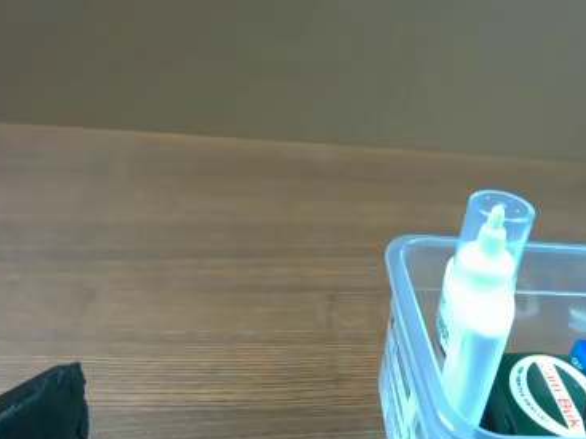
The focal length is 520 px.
**Question:** From this vantage point, how far off is pixel (283, 315) in millimetres?
**Answer:** around 364 mm

**Question:** camera to pixel (37, 174) distance pls
Give it in millimetres.
**Answer:** around 502 mm

**Question:** Pixel (163, 174) is less than 200 mm from camera, true?
**Answer:** no

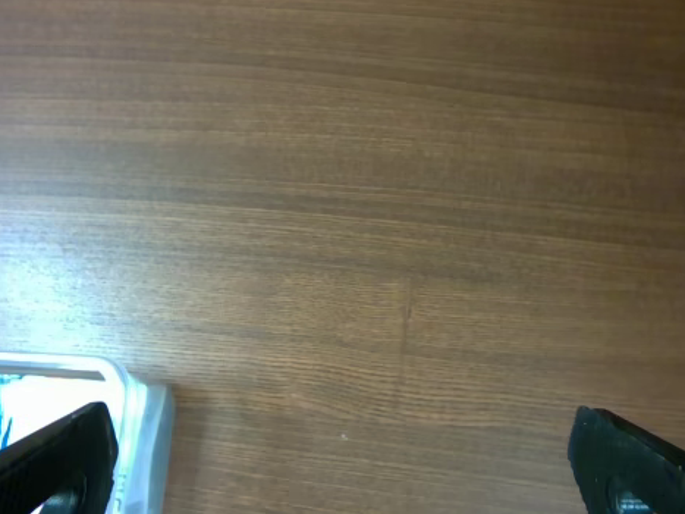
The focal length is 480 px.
**Question:** From this vantage point, how far off is pixel (580, 28) in millimetres?
**Answer:** around 409 mm

**Question:** camera to pixel (52, 354) distance pls
Give it in millimetres.
**Answer:** around 345 mm

**Question:** Pixel (511, 282) is less than 800 mm from camera, true?
**Answer:** yes

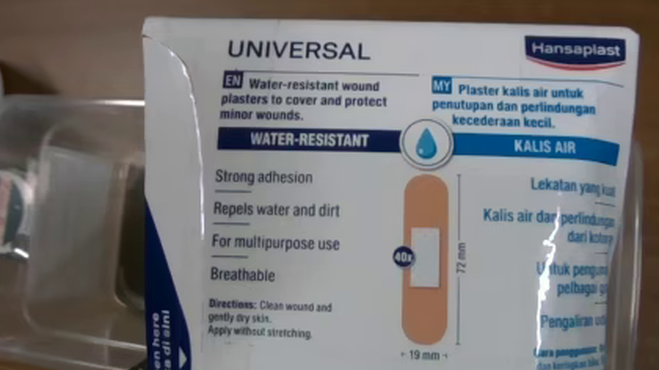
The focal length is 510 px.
**Question:** From this vantage point, how far off is pixel (553, 317) in millimetres?
**Answer:** around 67 mm

**Question:** camera to pixel (320, 204) distance pls
Give it in millimetres.
**Answer:** around 69 mm

**Question:** Pixel (341, 199) is less than 30 mm from camera, true?
**Answer:** no

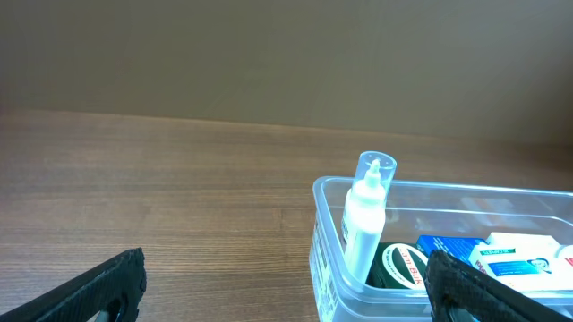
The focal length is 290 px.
**Question:** From this vantage point, how far off is pixel (153, 119) in millimetres?
**Answer:** around 570 mm

**Question:** camera to pixel (400, 121) distance pls
Give it in millimetres.
**Answer:** around 664 mm

**Question:** Pixel (370, 242) is less than 100 mm from camera, true?
**Answer:** no

